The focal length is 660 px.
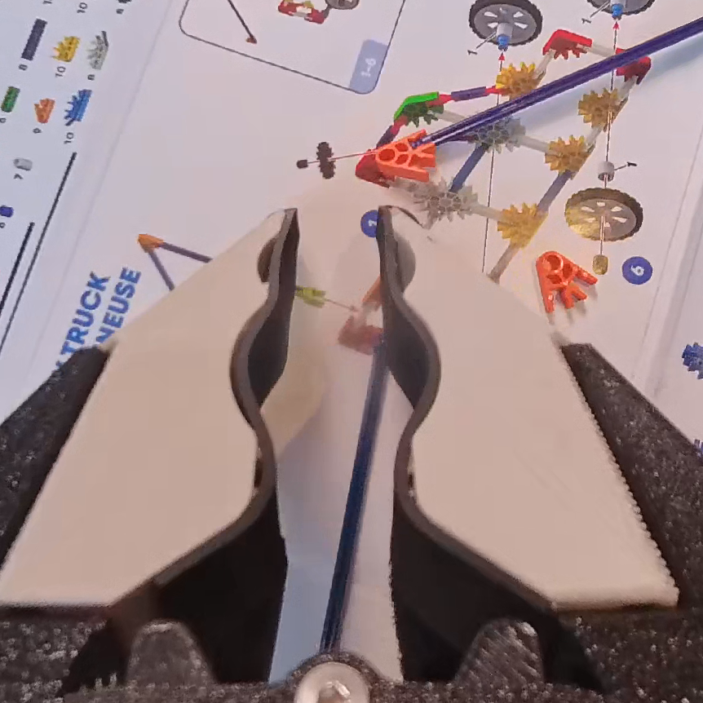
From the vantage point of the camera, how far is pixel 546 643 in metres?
0.07

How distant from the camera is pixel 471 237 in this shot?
0.521 feet

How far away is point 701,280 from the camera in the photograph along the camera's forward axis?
15.8cm

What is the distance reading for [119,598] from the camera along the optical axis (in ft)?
0.22

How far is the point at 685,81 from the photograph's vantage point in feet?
0.52

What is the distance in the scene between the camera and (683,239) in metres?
0.16

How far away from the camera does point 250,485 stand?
0.08 m

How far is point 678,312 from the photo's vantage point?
0.16 m

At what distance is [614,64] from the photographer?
15.3 centimetres
